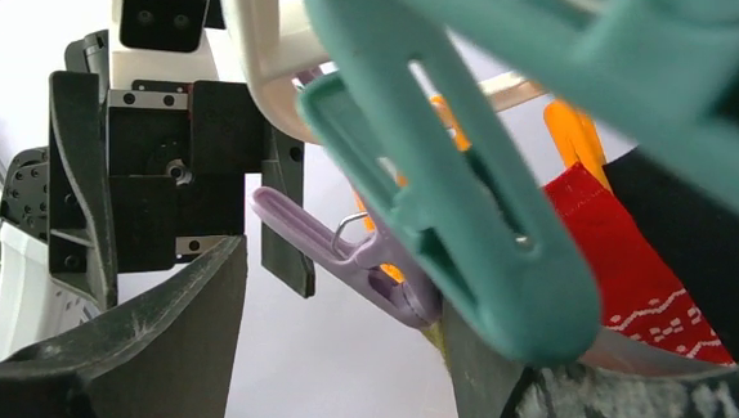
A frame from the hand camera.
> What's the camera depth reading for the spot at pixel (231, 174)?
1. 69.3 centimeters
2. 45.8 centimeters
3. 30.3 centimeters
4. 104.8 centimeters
3.
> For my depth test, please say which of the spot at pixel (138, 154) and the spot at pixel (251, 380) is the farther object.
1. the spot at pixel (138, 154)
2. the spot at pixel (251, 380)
2.
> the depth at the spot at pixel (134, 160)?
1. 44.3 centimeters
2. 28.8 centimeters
2.
